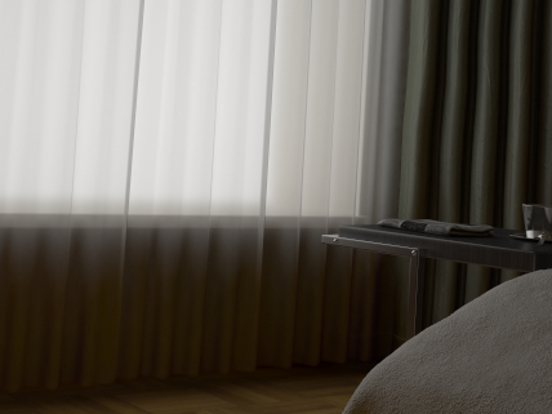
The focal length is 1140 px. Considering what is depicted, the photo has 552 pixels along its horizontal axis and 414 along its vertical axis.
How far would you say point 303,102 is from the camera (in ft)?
11.1

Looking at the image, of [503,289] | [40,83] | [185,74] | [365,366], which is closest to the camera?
[503,289]

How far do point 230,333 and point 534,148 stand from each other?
1114 mm

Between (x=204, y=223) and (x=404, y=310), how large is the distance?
79 centimetres

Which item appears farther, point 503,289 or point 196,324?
point 196,324

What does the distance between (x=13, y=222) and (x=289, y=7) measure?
3.52 feet

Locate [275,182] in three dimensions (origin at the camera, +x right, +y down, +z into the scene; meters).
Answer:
(0.00, -0.07, 3.41)

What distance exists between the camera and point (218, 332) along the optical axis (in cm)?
329

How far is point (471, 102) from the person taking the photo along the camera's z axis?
3.62 meters

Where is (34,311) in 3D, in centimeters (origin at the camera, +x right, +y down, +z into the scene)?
(-62, 27, 294)

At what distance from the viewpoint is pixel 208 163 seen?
3187 mm

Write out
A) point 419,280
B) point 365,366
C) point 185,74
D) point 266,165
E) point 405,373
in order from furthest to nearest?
point 365,366 > point 266,165 > point 185,74 > point 419,280 > point 405,373

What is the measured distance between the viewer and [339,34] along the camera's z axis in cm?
350

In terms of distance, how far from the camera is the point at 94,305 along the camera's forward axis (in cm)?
300

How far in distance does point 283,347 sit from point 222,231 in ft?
1.34

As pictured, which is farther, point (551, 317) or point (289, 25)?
point (289, 25)

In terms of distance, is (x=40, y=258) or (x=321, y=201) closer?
(x=40, y=258)

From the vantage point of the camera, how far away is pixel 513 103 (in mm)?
3523

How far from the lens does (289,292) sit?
342cm

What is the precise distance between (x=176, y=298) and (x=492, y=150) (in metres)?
1.09

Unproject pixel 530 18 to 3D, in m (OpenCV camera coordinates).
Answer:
(0.78, -0.58, 3.50)

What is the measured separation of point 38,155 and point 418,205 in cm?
129

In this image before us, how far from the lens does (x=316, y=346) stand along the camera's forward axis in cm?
350
